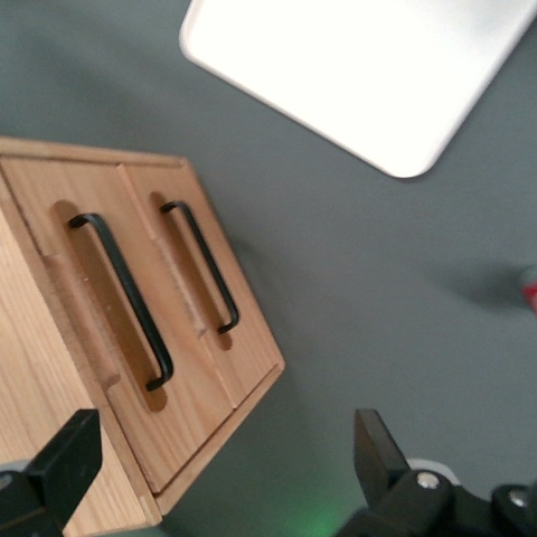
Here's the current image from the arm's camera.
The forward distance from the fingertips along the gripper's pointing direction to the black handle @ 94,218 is 22.7cm.
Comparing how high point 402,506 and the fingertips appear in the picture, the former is lower.
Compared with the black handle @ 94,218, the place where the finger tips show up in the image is lower.
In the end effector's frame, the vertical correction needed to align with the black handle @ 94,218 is 6.8cm up.
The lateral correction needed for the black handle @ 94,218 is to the left.
